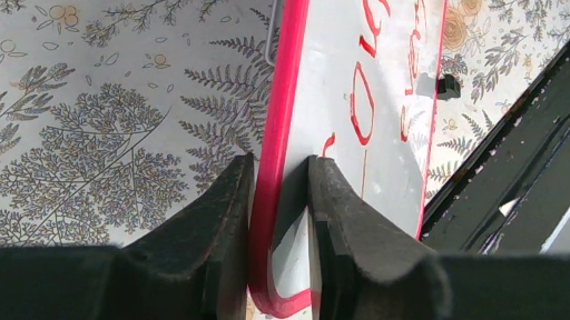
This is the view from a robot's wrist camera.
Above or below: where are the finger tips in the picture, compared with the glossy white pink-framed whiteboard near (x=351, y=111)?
below
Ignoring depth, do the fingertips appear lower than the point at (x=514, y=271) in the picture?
no
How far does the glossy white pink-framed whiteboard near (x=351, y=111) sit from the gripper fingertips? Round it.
5 cm
